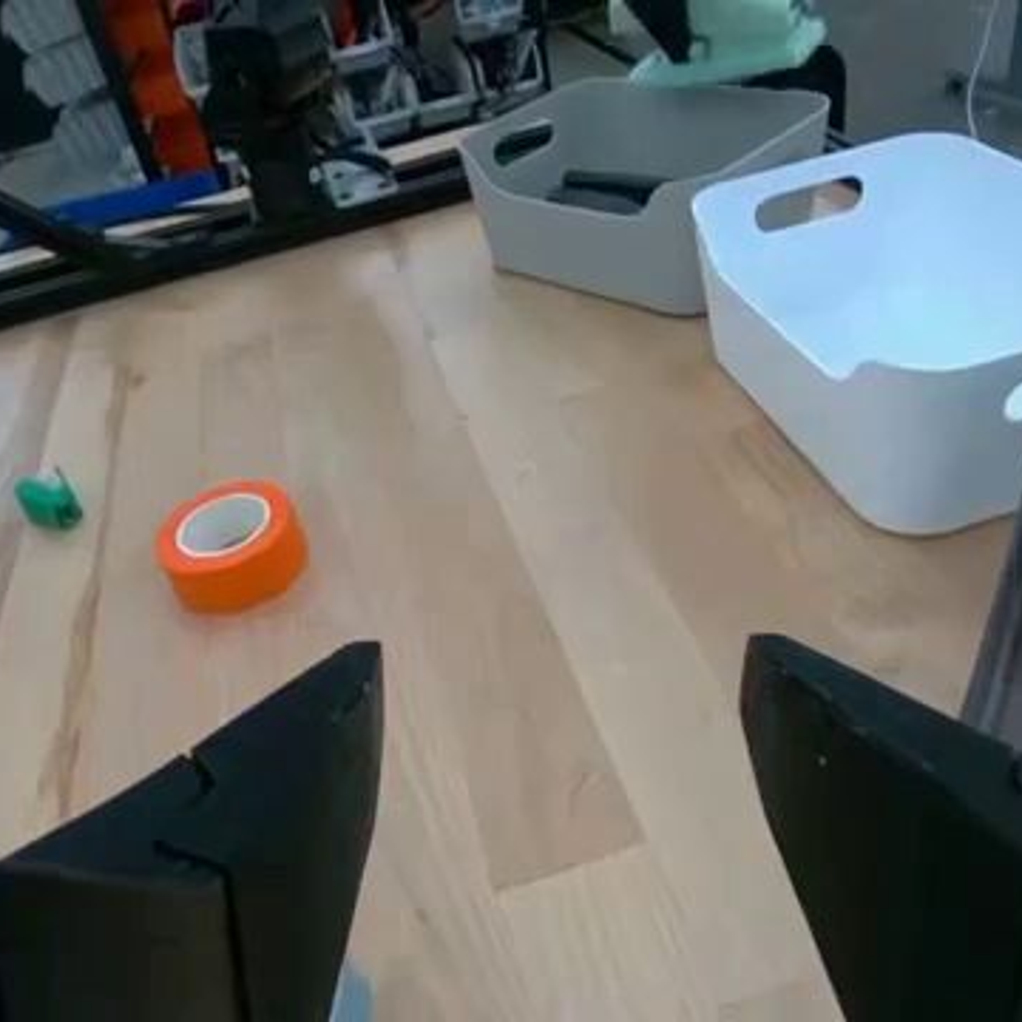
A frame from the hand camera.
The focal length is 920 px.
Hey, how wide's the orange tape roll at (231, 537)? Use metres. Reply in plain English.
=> The real-world width of the orange tape roll at (231, 537) is close to 0.056 m.
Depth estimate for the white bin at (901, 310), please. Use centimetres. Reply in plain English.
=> The white bin at (901, 310) appears at a camera distance of 47.2 cm.
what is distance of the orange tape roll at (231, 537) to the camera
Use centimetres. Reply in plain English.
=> The orange tape roll at (231, 537) lies at roughly 40.9 cm from the camera.
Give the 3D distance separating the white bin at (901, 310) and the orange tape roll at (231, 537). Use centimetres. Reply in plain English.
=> Measured in 3D, the distance from the white bin at (901, 310) to the orange tape roll at (231, 537) is 35.5 cm.
